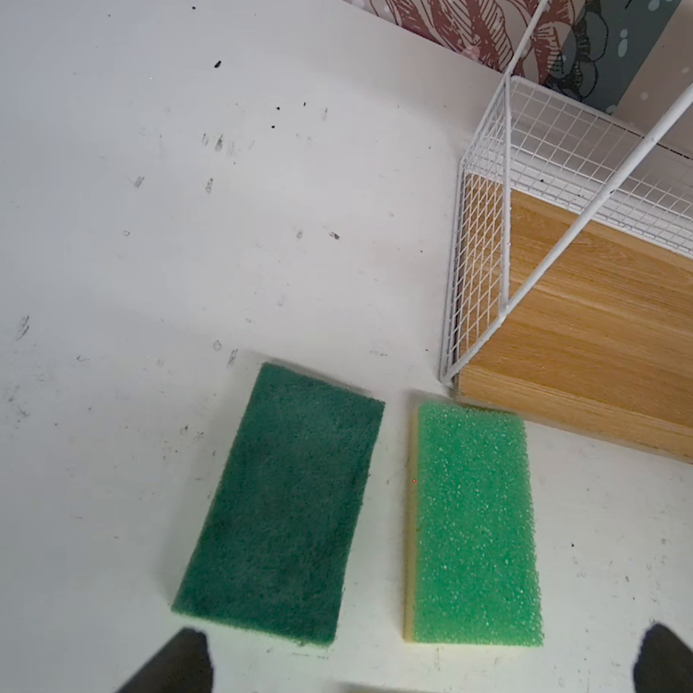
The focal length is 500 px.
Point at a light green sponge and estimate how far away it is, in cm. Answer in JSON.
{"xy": [473, 523], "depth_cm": 26.5}
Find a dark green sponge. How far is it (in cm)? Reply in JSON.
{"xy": [280, 502], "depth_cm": 23.5}
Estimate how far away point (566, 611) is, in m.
0.28
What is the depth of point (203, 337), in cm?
28.0
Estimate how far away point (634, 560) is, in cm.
31.3
